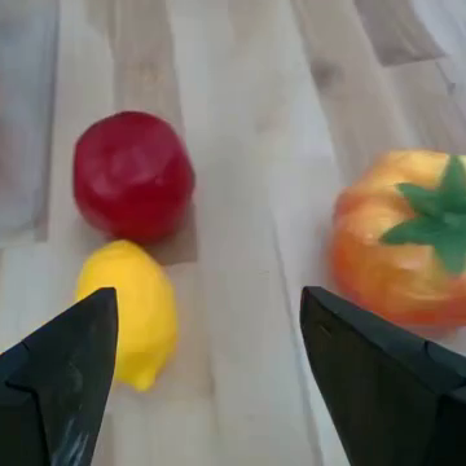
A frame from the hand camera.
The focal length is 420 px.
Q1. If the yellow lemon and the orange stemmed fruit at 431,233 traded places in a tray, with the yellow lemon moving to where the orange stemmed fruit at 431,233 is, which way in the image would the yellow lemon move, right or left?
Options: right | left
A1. right

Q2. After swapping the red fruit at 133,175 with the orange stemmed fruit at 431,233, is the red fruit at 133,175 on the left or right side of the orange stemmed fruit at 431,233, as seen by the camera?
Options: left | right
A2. right

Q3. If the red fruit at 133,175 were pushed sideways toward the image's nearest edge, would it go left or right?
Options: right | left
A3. left

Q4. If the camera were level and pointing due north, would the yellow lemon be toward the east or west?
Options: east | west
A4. west

